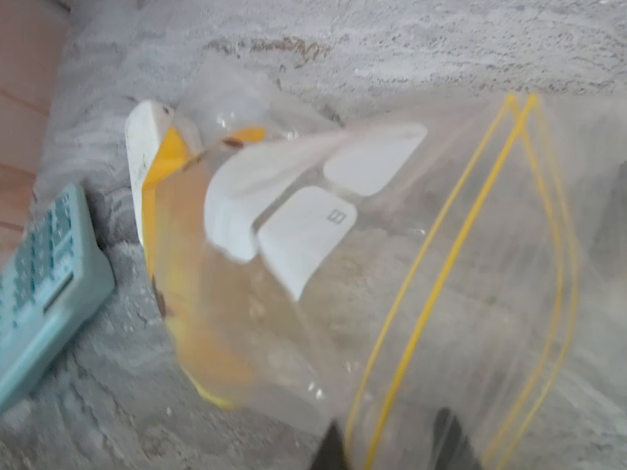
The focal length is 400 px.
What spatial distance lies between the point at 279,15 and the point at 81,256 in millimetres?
200

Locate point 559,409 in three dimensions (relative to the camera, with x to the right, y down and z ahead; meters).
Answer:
(0.089, 0.060, 0.137)

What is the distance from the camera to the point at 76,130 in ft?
1.324

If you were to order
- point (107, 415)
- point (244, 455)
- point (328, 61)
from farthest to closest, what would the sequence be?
1. point (107, 415)
2. point (328, 61)
3. point (244, 455)

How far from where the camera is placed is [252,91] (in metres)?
0.276

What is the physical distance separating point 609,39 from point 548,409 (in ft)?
0.480

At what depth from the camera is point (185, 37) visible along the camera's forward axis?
0.338 metres

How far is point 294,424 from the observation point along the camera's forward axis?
0.206 m

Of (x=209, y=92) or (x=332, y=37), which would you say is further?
(x=209, y=92)

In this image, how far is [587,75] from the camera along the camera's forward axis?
0.151 meters

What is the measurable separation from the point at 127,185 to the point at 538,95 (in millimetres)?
294

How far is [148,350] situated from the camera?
27.9cm

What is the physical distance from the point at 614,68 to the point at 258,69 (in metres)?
0.213

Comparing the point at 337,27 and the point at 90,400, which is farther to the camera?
the point at 90,400

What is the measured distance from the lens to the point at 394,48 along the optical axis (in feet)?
0.705

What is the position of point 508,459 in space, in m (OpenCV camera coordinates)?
(0.073, 0.078, 0.144)

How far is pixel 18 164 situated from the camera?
477 mm

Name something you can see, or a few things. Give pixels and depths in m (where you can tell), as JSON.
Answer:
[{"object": "resealable bag", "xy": [450, 237]}, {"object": "calculator", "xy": [34, 306], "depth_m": 0.318}]
